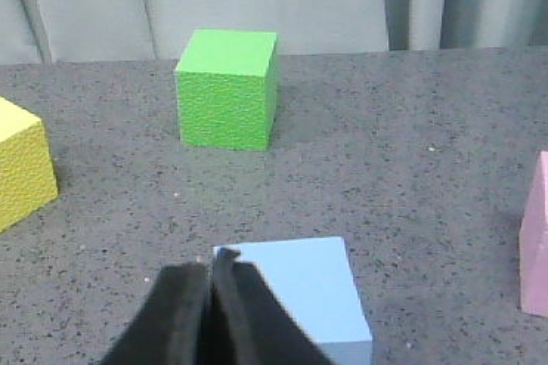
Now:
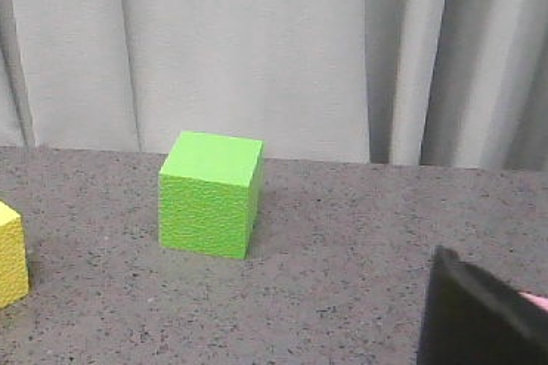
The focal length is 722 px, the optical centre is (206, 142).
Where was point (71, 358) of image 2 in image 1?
[104, 251]
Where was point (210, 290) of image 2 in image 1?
[234, 181]
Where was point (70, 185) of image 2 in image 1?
[89, 96]
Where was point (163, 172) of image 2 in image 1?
[179, 69]
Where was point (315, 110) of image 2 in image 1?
[329, 1]
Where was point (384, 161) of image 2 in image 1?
[404, 48]
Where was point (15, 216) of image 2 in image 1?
[36, 120]
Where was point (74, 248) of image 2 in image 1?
[99, 153]
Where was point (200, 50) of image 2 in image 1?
out of view
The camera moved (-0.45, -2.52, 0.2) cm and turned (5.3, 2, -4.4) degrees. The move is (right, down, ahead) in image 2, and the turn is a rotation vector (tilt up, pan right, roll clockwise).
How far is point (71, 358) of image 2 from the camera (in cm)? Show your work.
Match in image 1: (104, 251)
Lens distortion: small
Corrected for the turn = (104, 251) rotated by (-5.3, -2, 4.4) degrees = (65, 312)
Disparity in y = 312 - 358 = -46 px
Pixels from centre = 312 - 142 = 170 px
Depth = (focal length × move down - pixels from centre × move ahead) / disparity = (722 × (-2.52) - 170 × 0.2) / (-46) = (-1819.44 - 34) / (-46) = -1853.44 / (-46) = 40.3 cm
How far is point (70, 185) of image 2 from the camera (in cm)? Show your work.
Match in image 1: (89, 96)
Lens distortion: small
Corrected for the turn = (89, 96) rotated by (-5.3, -2, 4.4) degrees = (65, 153)
Disparity in y = 153 - 185 = -32 px
Pixels from centre = 153 - 142 = 11 px
Depth = (focal length × move down - pixels from centre × move ahead) / disparity = (722 × (-2.52) - 11 × 0.2) / (-32) = (-1819.44 - 2.2) / (-32) = -1821.64 / (-32) = 56.9 cm
